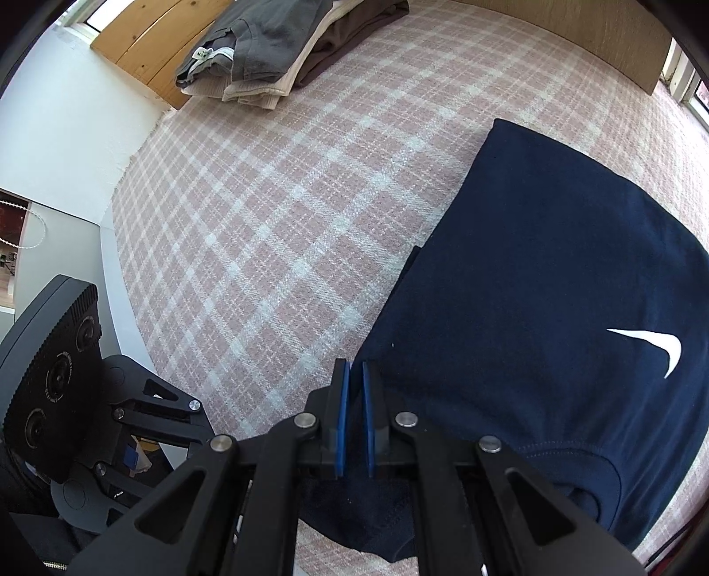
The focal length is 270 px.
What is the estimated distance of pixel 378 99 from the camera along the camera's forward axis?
0.17m

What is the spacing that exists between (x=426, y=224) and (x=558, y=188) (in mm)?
85

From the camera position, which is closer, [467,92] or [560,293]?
[560,293]

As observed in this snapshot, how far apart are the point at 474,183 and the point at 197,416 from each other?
197mm

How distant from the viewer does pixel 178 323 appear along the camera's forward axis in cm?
21.0

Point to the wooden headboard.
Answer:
[146, 44]

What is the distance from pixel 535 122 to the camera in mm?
129

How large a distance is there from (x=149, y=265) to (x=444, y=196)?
311mm

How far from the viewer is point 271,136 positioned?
208 mm

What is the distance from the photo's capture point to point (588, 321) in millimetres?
99

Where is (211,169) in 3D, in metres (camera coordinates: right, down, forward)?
(-0.151, -0.132, 0.234)

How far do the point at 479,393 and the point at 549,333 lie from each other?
0.147 feet

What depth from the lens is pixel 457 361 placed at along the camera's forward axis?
117 millimetres

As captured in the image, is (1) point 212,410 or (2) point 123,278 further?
(2) point 123,278

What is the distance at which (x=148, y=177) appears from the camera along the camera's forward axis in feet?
1.01

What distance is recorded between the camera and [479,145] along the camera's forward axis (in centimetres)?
14.3

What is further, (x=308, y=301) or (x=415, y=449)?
(x=308, y=301)

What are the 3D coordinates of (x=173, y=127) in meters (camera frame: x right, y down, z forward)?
(-0.307, -0.282, 0.316)
